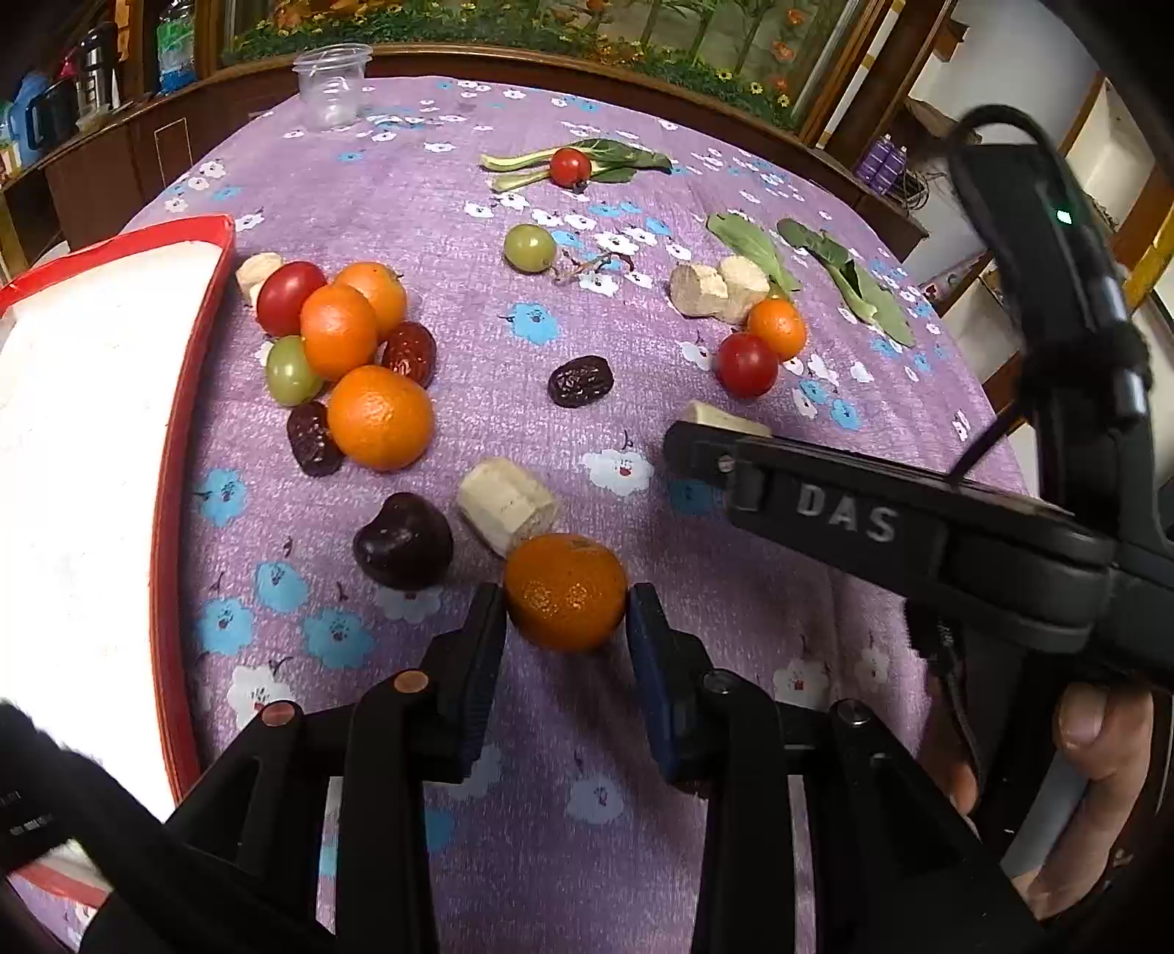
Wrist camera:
[request] Could a parallel gripper set to 0.06 m close around the orange at (564, 581)?
A. No
B. Yes
[reply] B
[request] Distance, the purple cloth at (564, 846) to the orange at (564, 581)?
A. 0.085 m
B. 0.049 m
[reply] A
[request] How far away from the viewer does the purple cloth at (564, 846) sit?
A. 0.104 m
B. 0.161 m
[reply] A
